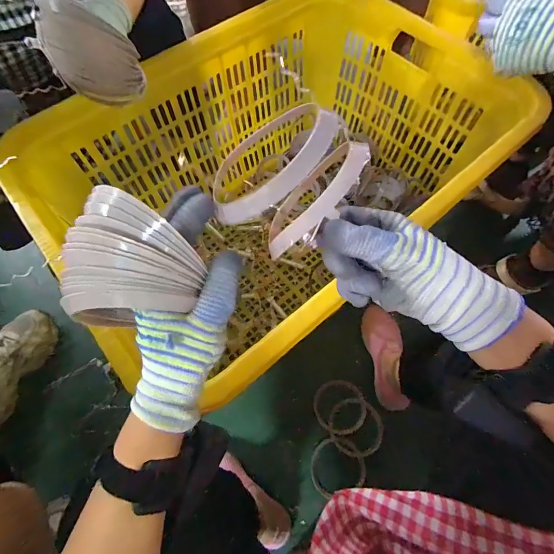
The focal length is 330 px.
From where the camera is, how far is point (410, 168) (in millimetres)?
909

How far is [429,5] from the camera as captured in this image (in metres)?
0.81

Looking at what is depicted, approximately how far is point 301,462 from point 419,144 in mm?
802

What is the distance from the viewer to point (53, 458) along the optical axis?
804 millimetres

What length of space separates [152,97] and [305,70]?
17.21 inches

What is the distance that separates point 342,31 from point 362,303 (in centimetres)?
81.4

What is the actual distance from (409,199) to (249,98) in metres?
0.50

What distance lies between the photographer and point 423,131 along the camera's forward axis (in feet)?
2.67

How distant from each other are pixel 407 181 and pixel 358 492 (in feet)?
2.52

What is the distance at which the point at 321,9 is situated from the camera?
2.513ft

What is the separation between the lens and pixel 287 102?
3.049 feet

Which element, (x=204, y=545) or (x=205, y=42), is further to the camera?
(x=205, y=42)

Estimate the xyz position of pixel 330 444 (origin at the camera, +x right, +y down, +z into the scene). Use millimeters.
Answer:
(114, 358, 714)

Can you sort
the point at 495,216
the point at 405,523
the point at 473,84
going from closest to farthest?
the point at 405,523 → the point at 473,84 → the point at 495,216

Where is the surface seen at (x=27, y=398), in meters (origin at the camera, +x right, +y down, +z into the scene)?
(-0.593, 0.288, 0.796)

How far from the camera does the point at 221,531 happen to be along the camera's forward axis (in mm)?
450

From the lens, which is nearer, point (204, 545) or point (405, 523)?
point (405, 523)

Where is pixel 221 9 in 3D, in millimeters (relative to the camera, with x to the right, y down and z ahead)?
(-138, -663, 822)

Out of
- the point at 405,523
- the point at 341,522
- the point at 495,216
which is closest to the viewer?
the point at 405,523

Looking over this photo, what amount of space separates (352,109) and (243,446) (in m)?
0.92

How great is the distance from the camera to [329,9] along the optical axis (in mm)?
763

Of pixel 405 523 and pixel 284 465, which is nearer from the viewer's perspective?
pixel 405 523

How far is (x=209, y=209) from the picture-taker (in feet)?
0.78
